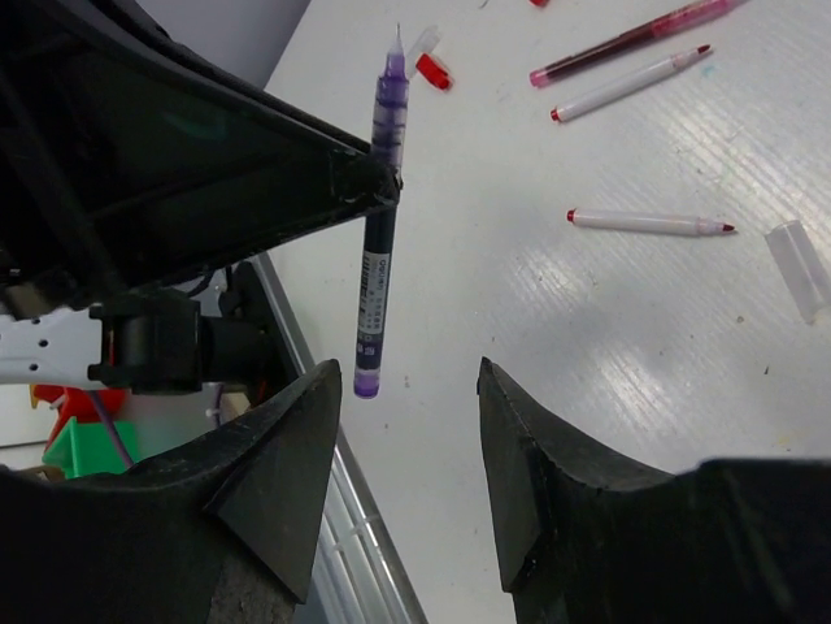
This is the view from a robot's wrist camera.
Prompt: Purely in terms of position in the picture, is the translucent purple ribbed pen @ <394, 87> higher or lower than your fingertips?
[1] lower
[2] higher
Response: 2

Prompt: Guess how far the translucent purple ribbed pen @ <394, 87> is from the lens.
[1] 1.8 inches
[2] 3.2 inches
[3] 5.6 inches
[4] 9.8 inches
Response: 3

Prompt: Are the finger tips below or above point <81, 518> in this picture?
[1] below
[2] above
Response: 2

